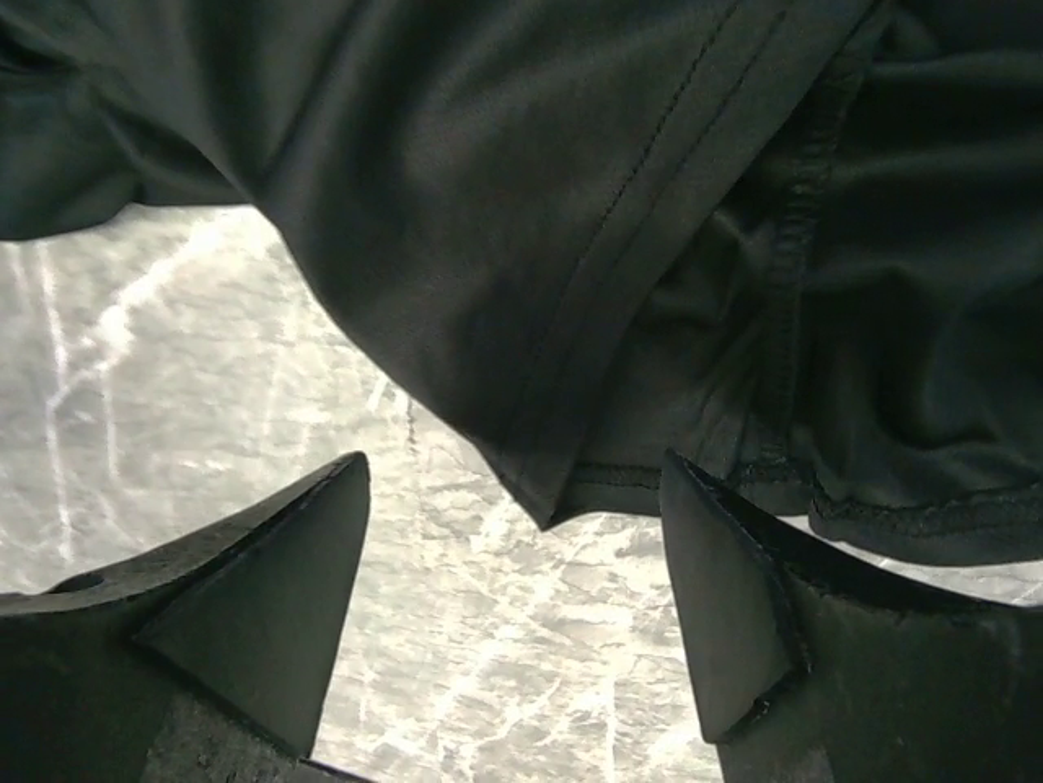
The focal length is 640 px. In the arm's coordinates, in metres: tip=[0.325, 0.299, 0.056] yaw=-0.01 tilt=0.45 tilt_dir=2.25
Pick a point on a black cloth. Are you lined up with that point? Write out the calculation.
Black cloth: at (729, 232)
Going straight down, the gripper lands at: (549, 402)
Error right in the picture ≈ 0.040 m
Error up in the picture ≈ 0.049 m
Picture right, in the arm's axes = (cos(yaw), sin(yaw)) = (cos(-0.01), sin(-0.01)) = (1.000, -0.010)
Picture up, in the arm's axes = (-sin(yaw), cos(yaw)) = (0.010, 1.000)
Move = error right * picture right + error up * picture up = 0.040 * (1.000, -0.010) + 0.049 * (0.010, 1.000) = (0.040, 0.049) m
Goal = tip + move = (0.325, 0.299) + (0.040, 0.049) = (0.365, 0.348) m
Distance to move = sqrt(0.040^2 + 0.049^2) = 0.063 m
Lined up (within 0.02 m)? 0.063 >= 0.02, so no
